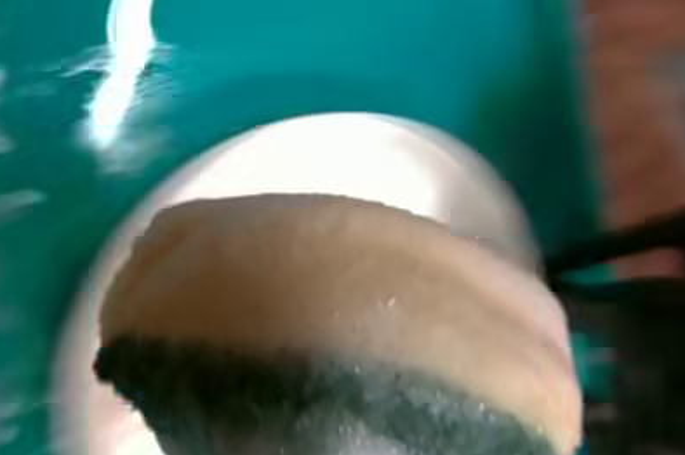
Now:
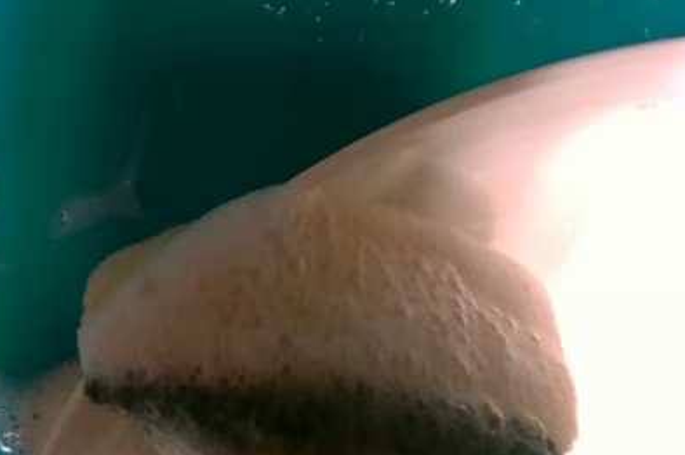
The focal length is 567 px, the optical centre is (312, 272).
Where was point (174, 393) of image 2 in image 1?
moved
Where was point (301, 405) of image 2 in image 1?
moved
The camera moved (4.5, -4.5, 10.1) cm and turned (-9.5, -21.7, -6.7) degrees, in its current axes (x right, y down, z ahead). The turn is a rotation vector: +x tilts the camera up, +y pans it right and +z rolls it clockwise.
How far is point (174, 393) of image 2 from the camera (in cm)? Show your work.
Same point in image 1: it moved, so can't triangulate
Estimated depth: about 6.6 cm
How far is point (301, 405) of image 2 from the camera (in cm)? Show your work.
Same point in image 1: it moved, so can't triangulate
Estimated depth: about 6.5 cm
